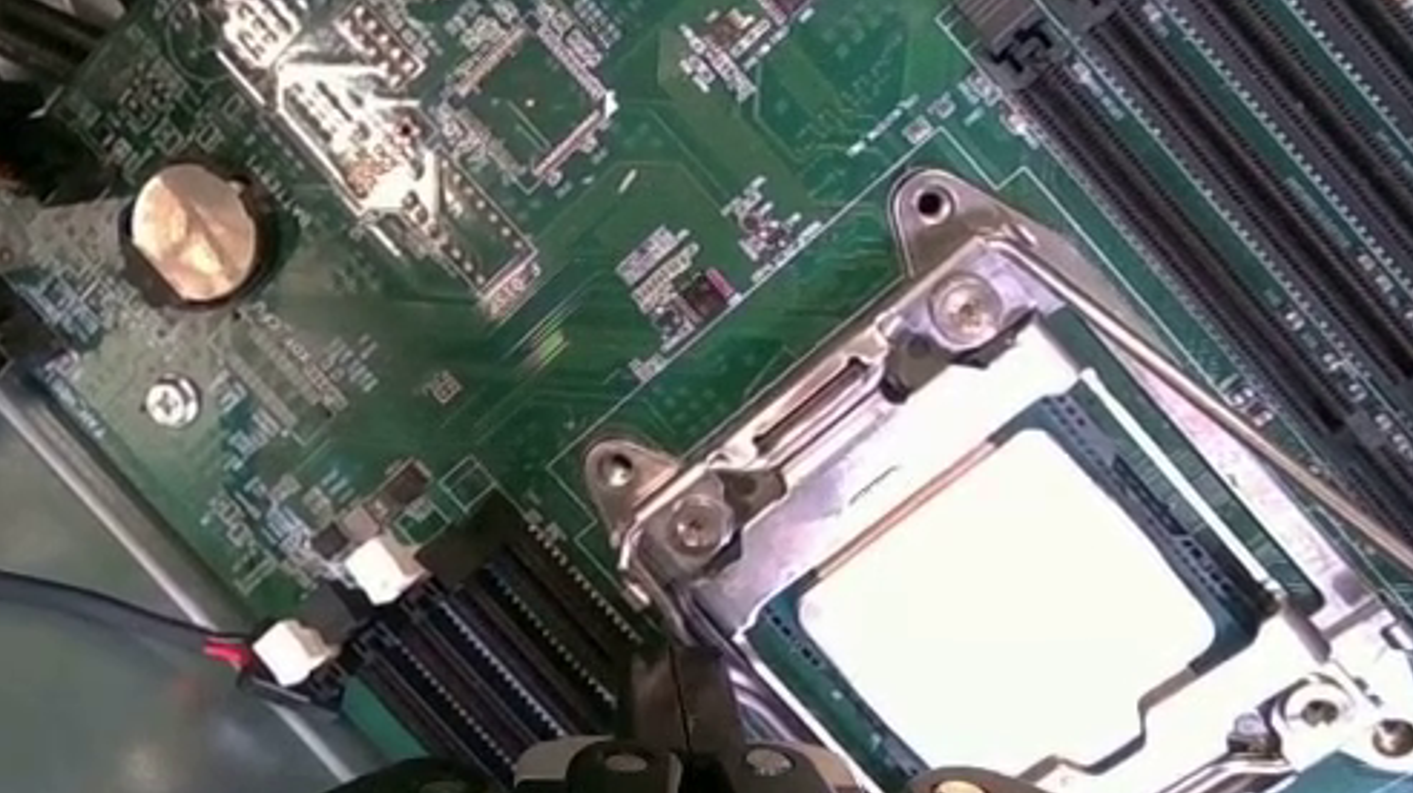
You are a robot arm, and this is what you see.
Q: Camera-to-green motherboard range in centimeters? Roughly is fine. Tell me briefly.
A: About 15 centimetres from the camera.
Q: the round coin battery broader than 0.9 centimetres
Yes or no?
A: yes
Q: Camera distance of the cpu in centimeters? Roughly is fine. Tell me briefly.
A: I'd say 15 centimetres.
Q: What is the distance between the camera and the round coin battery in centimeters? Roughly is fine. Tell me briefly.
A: I'd estimate 16 centimetres.
